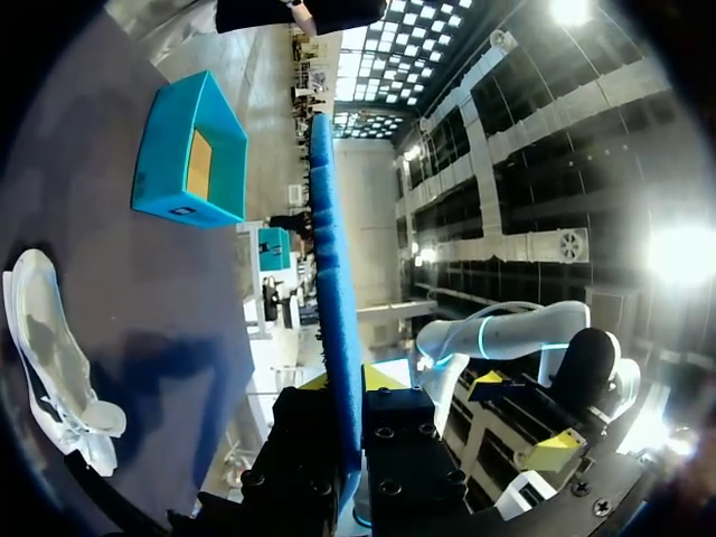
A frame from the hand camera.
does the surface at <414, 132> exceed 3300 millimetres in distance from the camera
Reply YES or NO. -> YES.
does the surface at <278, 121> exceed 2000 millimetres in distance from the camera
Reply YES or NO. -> YES.
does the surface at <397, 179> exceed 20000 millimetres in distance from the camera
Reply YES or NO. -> NO.
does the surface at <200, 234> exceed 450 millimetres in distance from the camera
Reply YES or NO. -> YES.
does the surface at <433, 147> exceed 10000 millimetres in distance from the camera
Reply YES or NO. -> NO.
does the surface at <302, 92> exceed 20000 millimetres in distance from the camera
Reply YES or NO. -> NO.
